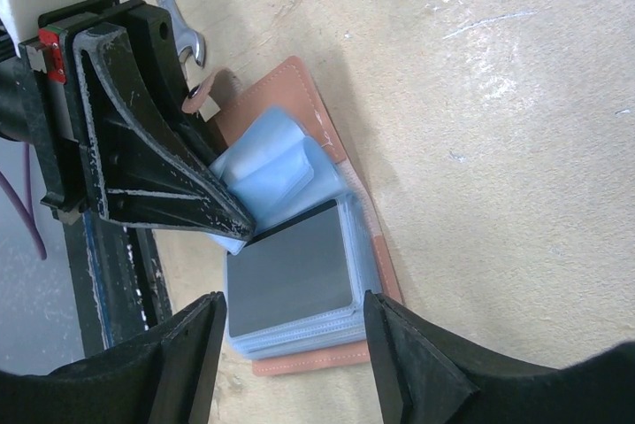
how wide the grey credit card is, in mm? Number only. 50
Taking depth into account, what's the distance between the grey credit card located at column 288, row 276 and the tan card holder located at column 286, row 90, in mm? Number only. 95
